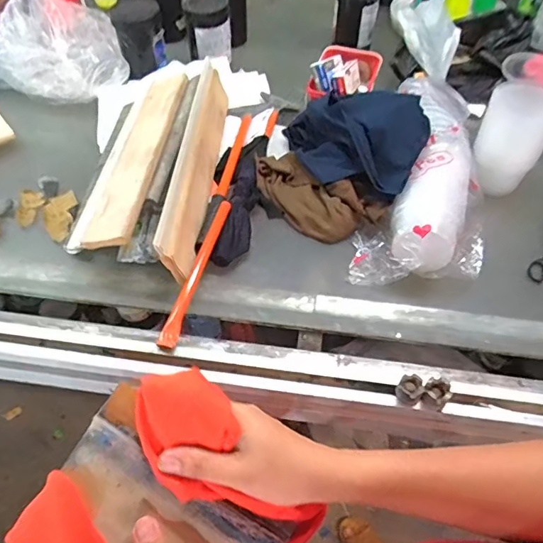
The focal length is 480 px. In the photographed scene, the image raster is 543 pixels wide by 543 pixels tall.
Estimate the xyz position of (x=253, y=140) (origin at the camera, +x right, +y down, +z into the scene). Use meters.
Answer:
(-0.038, -0.267, 0.990)

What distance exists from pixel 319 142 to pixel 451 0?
615 mm

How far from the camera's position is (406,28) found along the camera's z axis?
1.049m

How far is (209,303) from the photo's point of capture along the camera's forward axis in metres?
0.801

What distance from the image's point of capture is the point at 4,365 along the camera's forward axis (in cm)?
73.9

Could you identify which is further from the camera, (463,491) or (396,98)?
(396,98)

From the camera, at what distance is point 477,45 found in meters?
1.088

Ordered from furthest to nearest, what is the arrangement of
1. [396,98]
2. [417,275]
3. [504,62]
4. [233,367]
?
[504,62], [396,98], [417,275], [233,367]

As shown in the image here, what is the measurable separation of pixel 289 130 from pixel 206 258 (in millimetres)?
364

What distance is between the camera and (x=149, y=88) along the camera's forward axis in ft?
3.332

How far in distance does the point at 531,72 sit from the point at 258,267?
0.800m

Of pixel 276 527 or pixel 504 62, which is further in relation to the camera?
pixel 504 62

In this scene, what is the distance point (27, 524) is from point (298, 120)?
2.806 feet

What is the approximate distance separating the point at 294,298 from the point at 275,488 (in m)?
0.473

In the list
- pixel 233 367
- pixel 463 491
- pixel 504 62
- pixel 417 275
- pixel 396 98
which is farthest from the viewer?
pixel 504 62

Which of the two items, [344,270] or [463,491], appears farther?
[344,270]

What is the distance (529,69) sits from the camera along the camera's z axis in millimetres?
1109

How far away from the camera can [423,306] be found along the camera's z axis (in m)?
0.791

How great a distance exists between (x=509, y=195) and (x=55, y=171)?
35.20 inches

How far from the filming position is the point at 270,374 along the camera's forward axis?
697 mm

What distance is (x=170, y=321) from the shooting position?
73.8 centimetres

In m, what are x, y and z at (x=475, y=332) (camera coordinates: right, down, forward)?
(0.324, 0.097, 0.763)

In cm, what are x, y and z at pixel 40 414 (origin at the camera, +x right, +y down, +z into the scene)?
(-70.3, 43.3, 143.4)
